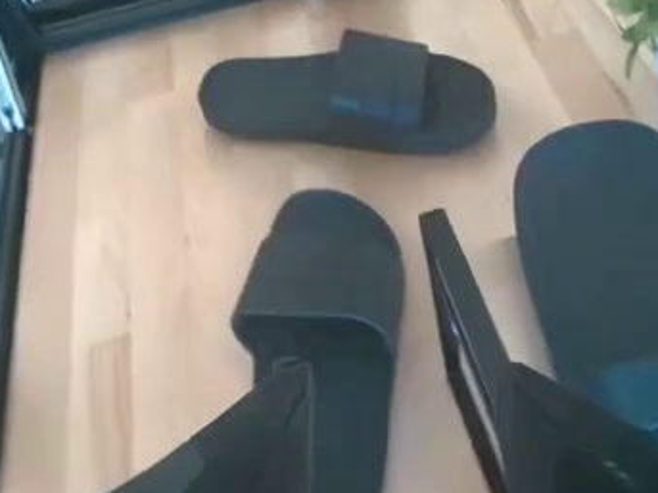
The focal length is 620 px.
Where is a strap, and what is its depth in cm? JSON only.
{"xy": [380, 62], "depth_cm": 51.8}
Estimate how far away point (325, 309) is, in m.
0.382
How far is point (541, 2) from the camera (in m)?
0.596
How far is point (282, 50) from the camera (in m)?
0.614
